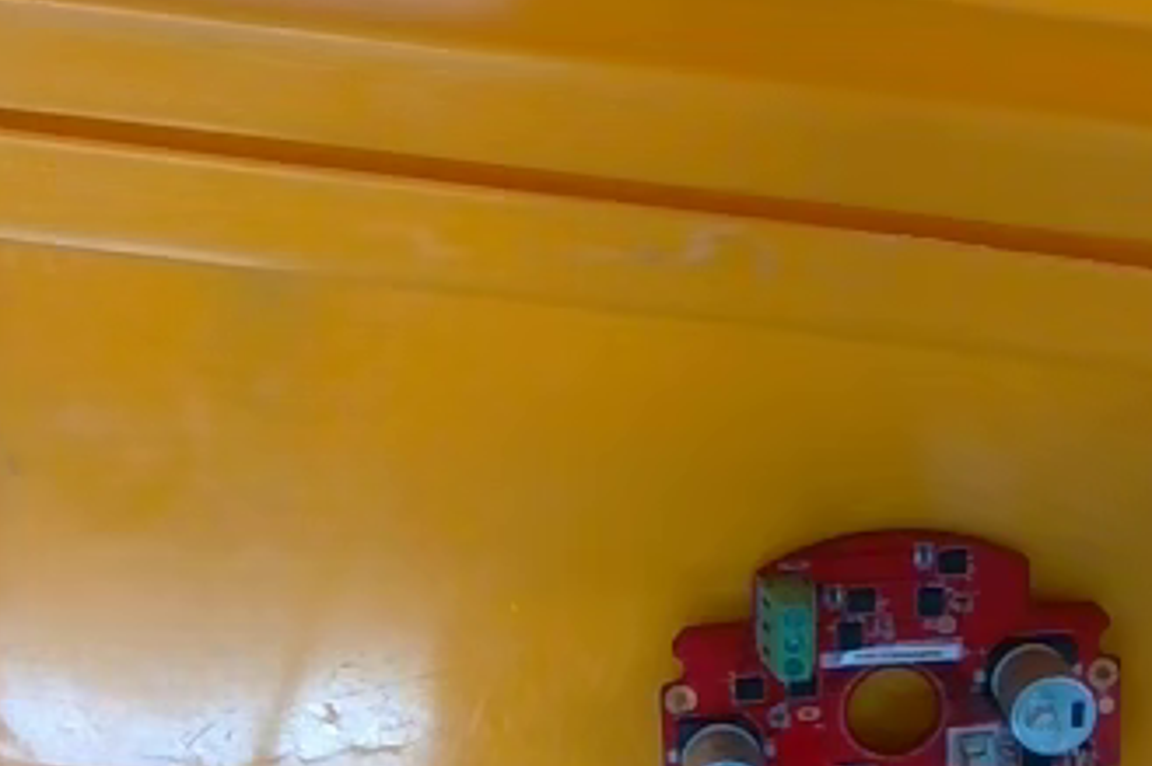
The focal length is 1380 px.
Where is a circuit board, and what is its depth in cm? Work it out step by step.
Pixel: (863, 732)
Opposite edges: (663, 739), (1118, 739)
Apparent span = 1118 - 663 = 455 px
Actual span ~ 9.1 cm
Distance = focal length * actual span / apparent span = 1380 * 9.1 / 455 = 27.6 cm
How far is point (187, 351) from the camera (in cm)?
25.1
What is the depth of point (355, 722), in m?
0.280
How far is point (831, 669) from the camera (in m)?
0.271
